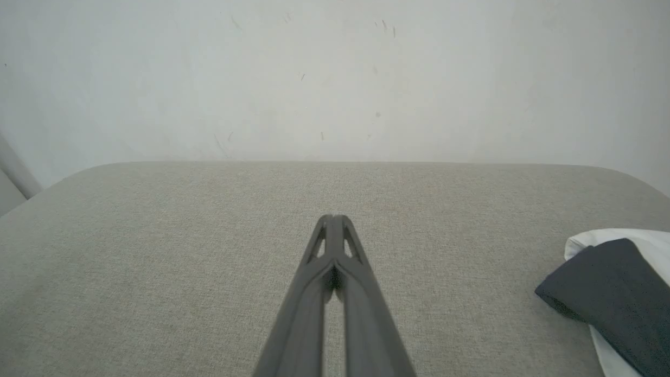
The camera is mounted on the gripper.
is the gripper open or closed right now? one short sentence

The gripper looks closed, with its fingertips together.

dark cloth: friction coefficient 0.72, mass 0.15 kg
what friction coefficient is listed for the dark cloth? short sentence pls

The dark cloth's friction coefficient is listed as 0.72.

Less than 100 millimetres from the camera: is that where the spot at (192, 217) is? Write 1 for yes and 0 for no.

0

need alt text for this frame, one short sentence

A grey gripper points across a plain grey-beige surface with folded dark and white cloth at the right edge.

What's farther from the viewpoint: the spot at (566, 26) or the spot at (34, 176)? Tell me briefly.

The spot at (34, 176) is further.

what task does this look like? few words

Possibly cloth handling or folding

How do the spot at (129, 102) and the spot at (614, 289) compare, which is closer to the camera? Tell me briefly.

That's the spot at (614, 289).

